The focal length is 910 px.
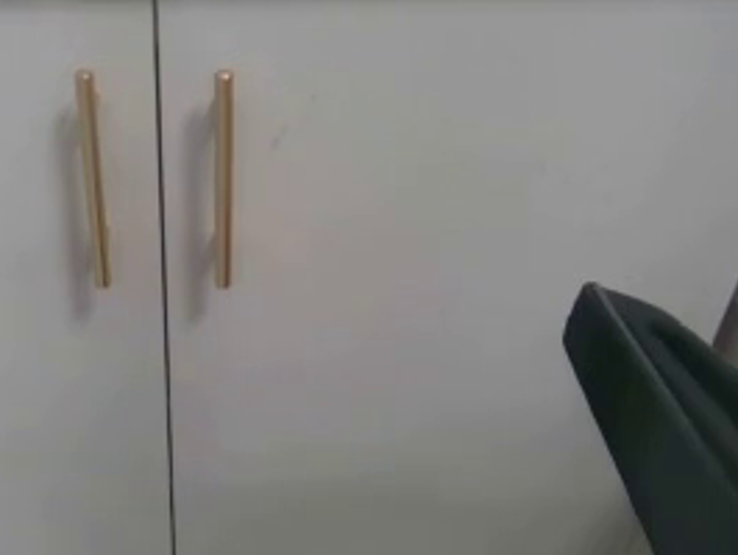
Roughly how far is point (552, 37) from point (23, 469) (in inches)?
19.49

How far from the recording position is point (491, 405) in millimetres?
730

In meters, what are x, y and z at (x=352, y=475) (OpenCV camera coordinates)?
(-0.015, 0.163, 0.753)

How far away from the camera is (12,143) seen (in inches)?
21.41

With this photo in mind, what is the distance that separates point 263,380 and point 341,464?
0.11 m

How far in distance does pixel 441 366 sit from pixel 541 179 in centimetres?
15.8

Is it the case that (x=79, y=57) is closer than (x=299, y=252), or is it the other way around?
(x=79, y=57)

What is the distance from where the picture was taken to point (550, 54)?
1.895 ft

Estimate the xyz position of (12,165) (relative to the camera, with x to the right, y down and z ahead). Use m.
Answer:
(-0.224, -0.072, 0.552)

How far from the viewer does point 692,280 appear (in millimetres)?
690

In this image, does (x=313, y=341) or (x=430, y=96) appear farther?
(x=313, y=341)

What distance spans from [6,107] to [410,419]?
382mm

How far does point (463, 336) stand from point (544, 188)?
0.402 ft

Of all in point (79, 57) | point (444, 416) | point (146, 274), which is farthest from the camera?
point (444, 416)

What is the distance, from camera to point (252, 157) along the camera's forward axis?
580mm

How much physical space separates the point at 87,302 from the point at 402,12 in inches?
10.96

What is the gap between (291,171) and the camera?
1.933ft

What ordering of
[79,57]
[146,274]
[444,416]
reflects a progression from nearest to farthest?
[79,57]
[146,274]
[444,416]

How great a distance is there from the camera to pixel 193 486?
734mm

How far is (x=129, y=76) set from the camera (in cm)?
53.7

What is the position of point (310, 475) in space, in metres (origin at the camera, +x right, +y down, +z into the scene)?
(-0.048, 0.163, 0.746)

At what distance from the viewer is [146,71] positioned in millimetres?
536
